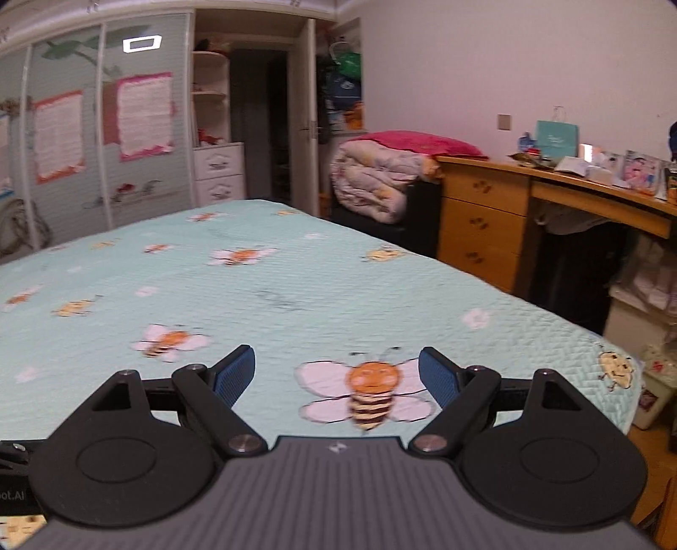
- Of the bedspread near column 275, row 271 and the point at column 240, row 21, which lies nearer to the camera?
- The bedspread near column 275, row 271
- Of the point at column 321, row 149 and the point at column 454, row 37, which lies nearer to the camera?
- The point at column 454, row 37
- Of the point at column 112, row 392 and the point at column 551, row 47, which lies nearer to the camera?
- The point at column 112, row 392
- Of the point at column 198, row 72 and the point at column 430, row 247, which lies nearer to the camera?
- The point at column 430, row 247
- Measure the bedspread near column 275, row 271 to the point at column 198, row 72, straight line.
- 2.47 meters
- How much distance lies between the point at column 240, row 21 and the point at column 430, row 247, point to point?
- 2.60 meters
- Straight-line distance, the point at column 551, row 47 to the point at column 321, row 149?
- 2.29 meters
